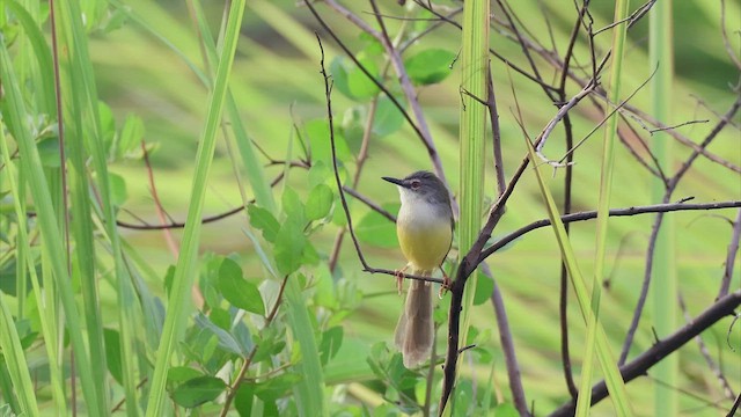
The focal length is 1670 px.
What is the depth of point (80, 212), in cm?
100.9
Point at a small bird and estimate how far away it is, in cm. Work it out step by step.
Location: (420, 257)
Edges: (413, 366), (425, 172)
Apparent size = sqrt((425 - 413)^2 + (366 - 172)^2) = 194 px
Actual size: about 12.8 cm
Depth = focal length * actual size / apparent size = 1670 * 12.8 / 194 = 110.2 cm
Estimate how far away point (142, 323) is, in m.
1.095
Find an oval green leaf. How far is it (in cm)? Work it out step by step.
Location: (239, 289)
Edges: (221, 263), (261, 314)
Apparent size = sqrt((261 - 221)^2 + (314 - 263)^2) = 65 px
Actual size: about 3.8 cm
Depth = focal length * actual size / apparent size = 1670 * 3.8 / 65 = 97.6 cm
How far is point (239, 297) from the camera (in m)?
0.975
